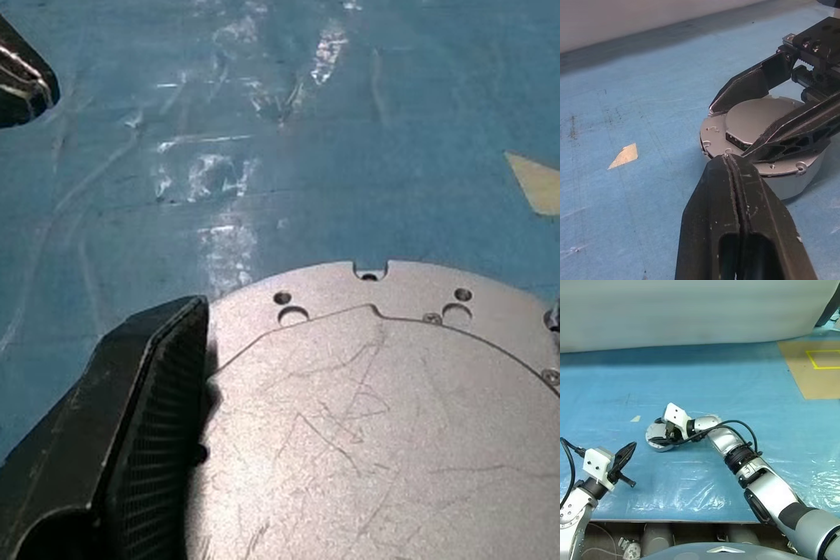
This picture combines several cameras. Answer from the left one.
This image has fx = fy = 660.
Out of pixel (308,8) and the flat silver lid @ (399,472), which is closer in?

flat silver lid @ (399,472)

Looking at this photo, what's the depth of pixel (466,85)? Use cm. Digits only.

22.5

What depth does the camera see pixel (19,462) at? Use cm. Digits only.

6.8

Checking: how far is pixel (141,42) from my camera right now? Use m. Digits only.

0.253

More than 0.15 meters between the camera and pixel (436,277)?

no

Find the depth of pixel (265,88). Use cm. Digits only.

22.8

